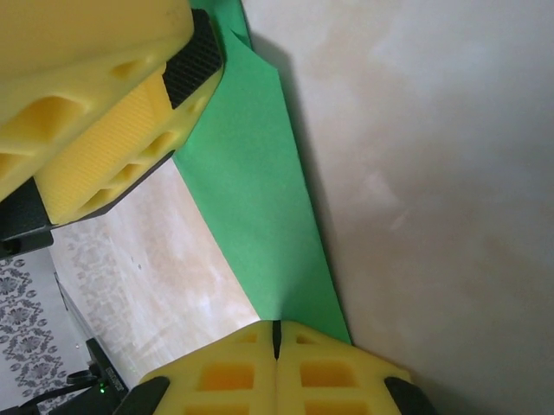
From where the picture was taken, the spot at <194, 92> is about 7.5 cm away.
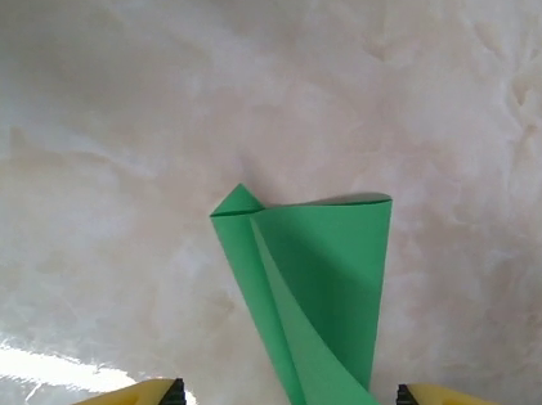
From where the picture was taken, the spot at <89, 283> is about 16.1 cm away.
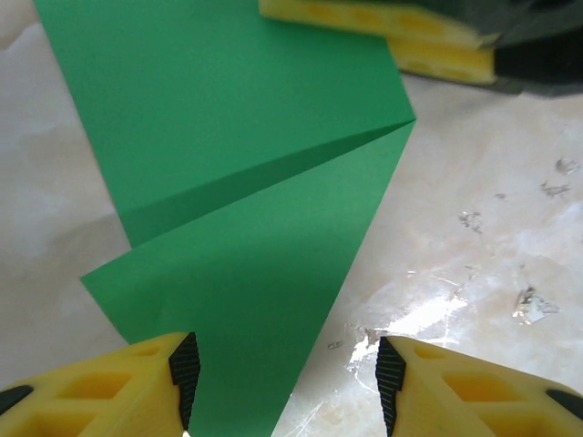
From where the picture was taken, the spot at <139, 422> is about 6.0 cm away.
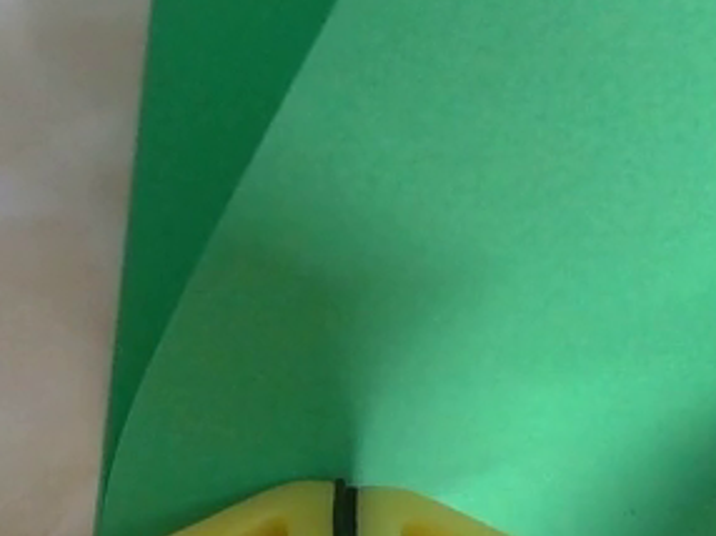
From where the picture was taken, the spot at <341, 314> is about 8.6 cm away.
